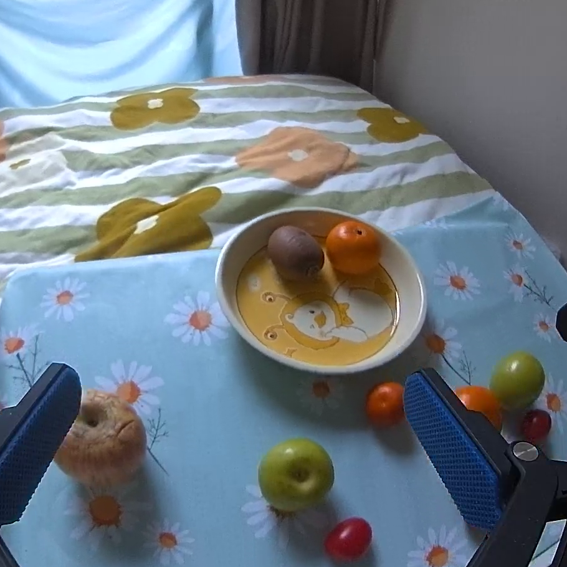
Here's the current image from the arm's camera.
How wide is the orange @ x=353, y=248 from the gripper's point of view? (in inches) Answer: I'd estimate 2.3 inches.
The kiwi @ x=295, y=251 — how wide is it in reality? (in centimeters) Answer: Just about 4.9 centimeters.
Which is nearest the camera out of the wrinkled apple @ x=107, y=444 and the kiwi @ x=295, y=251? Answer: The wrinkled apple sits closer.
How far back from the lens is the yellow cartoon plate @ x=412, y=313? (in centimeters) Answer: About 32.8 centimeters from the camera.
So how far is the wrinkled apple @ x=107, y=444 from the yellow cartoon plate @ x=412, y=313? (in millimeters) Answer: I get 276 millimeters.
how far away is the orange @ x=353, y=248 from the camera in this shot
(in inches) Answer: It's about 14.1 inches away.
